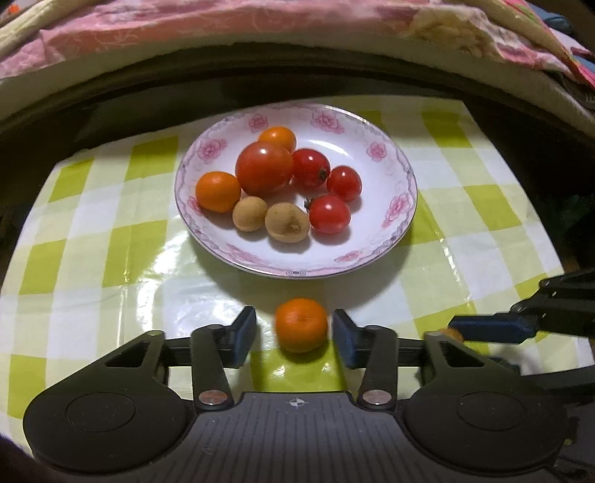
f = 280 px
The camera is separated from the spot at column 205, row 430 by 4.7 cm.
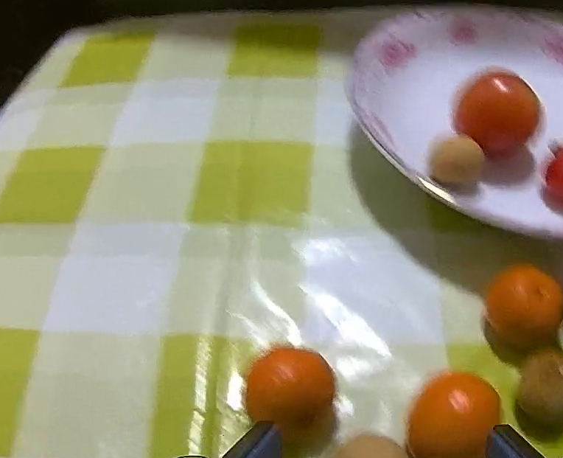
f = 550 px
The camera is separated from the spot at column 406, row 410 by 18.6 cm.
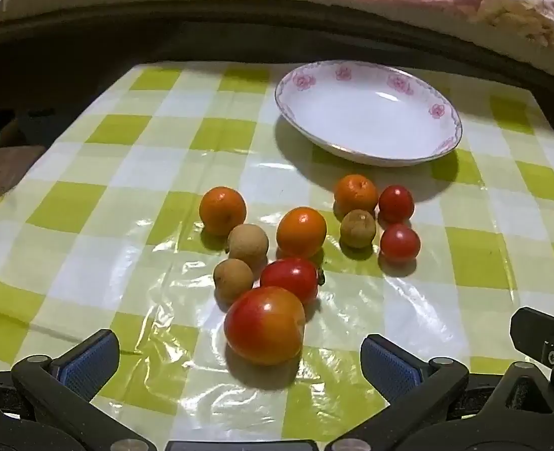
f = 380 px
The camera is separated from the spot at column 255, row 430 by 17.2 cm.
